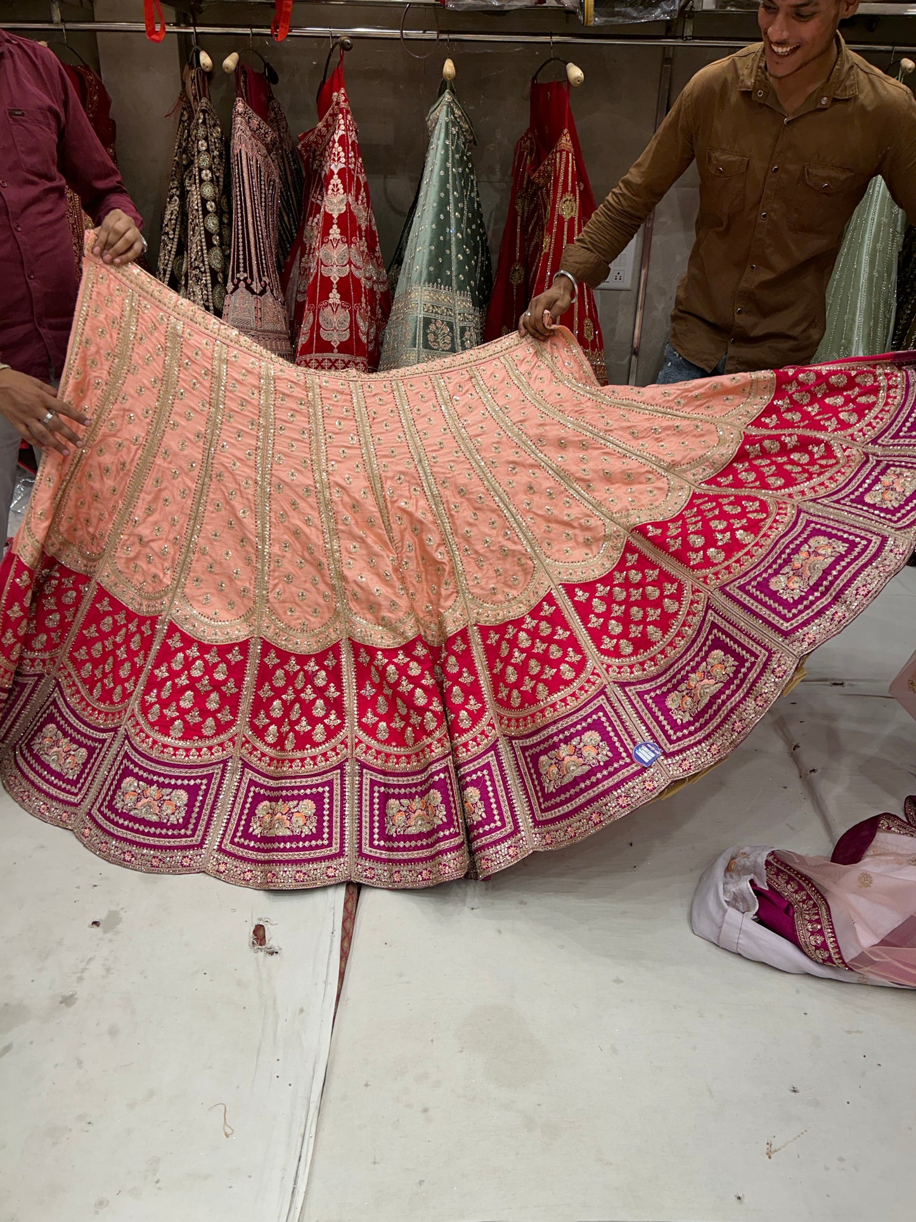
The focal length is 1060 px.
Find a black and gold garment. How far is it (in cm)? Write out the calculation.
Location: (197, 203)
Edge pixels: (197, 68), (197, 303)
Apparent span = 303 − 68 = 235 px
True span ≈ 71.0 cm
Depth = focal length × true span / apparent span = 1060 × 71.0 / 235 = 320.3 cm
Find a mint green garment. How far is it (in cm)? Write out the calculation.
Location: (441, 250)
Edge pixels: (429, 359), (451, 83)
Apparent span = √((451 − 429)² + (359 − 83)²) = 277 px
True span ≈ 83.6 cm
Depth = focal length × true span / apparent span = 1060 × 83.6 / 277 = 319.9 cm
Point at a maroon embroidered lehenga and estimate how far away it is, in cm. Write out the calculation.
Location: (336, 248)
Edge pixels: (341, 58), (341, 368)
Apparent span = 368 − 58 = 310 px
True span ≈ 93.4 cm
Depth = focal length × true span / apparent span = 1060 × 93.4 / 310 = 319.4 cm
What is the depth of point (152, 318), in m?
2.39
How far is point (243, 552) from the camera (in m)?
2.33
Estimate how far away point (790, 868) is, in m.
2.15
